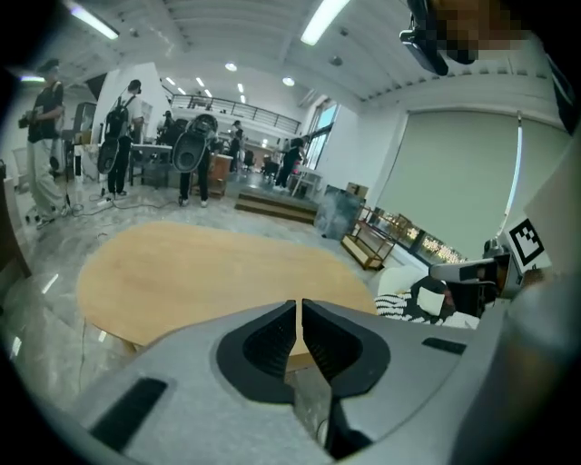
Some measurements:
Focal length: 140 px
How far does the camera sit from the point at x=198, y=251?
Answer: Depth: 15.8 inches.
Measure the straight-line distance from the point at x=250, y=204 to the tabletop at x=200, y=272.
Answer: They're about 78.5 inches apart.
How far is the point at x=328, y=272 from me, looking through this camera?
Answer: Somewhere near 20.8 inches.
